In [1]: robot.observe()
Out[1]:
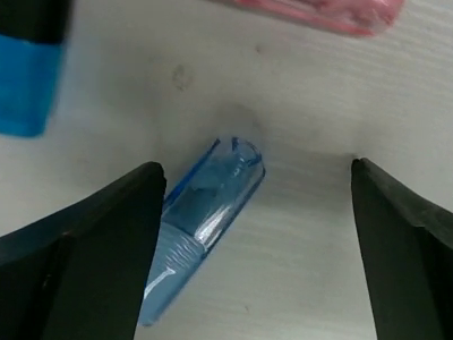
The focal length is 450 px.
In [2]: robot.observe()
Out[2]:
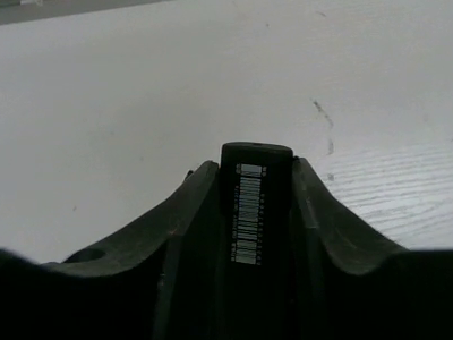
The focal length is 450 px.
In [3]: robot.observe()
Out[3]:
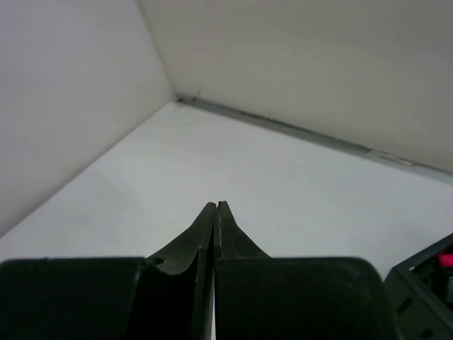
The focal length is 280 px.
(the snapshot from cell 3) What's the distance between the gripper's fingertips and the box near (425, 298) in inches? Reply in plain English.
I'd put it at 10.7 inches.

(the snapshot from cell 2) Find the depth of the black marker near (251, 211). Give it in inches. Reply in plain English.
About 5.1 inches.

